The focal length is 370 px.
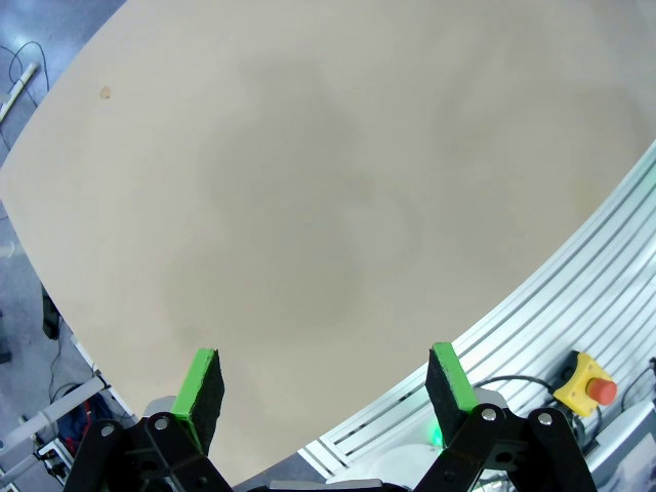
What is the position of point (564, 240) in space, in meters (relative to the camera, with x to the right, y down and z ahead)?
(0.258, -0.012, 0.348)

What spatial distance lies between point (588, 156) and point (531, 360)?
0.32 meters

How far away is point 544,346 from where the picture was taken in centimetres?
49.3

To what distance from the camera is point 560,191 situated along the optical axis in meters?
0.34

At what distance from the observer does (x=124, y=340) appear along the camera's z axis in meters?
0.41

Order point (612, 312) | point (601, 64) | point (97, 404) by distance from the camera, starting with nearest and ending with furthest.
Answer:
point (601, 64) → point (612, 312) → point (97, 404)

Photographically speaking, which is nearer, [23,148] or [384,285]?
[384,285]

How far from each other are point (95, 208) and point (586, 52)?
0.63 metres

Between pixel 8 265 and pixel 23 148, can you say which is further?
pixel 8 265

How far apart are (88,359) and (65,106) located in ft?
4.42

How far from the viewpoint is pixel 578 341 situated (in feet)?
1.60

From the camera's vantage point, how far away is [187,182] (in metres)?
0.38

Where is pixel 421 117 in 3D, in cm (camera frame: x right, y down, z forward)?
(9.6, -13.6, 35.4)

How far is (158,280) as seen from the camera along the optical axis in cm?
39.7

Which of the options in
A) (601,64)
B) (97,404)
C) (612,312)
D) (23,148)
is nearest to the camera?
(601,64)

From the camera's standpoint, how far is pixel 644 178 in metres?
0.45

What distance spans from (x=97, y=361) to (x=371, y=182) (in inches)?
16.30

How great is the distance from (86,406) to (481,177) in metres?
1.71

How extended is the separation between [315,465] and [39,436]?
1771mm

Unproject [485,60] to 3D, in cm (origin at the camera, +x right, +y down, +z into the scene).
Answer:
(17.1, -20.6, 34.0)

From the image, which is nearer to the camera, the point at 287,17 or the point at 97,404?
the point at 287,17

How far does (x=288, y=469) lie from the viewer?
3.955 ft

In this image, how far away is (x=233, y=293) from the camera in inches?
15.30
